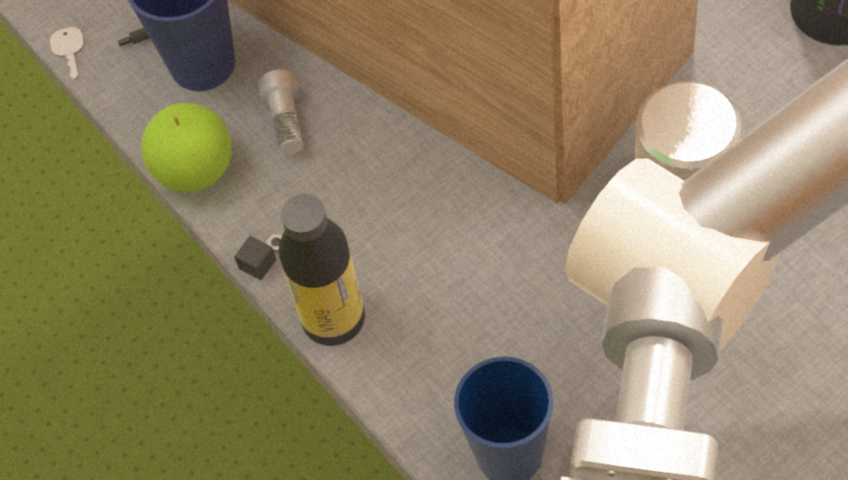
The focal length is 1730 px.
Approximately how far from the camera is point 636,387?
104.6cm

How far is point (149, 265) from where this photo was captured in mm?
2422

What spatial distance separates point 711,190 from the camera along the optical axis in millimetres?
1080

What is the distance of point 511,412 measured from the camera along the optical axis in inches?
48.09

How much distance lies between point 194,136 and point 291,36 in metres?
0.15

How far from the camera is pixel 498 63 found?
1.22 m

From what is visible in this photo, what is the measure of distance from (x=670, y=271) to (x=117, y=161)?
5.139 feet

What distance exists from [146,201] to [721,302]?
1529 millimetres

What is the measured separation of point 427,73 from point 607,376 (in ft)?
0.87

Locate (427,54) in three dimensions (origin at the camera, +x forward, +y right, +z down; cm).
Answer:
(128.3, 0.3, -13.8)

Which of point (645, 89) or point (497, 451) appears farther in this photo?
point (645, 89)

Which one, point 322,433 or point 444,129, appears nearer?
point 444,129

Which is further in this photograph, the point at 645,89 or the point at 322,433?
the point at 322,433

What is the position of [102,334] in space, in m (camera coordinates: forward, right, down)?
(2.374, -0.442, 0.130)

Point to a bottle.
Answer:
(320,272)

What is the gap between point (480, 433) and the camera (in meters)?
1.22

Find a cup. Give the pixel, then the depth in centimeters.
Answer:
(505,416), 122.6 centimeters

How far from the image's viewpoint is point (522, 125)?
4.162 feet

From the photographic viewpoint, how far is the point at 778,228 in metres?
1.07
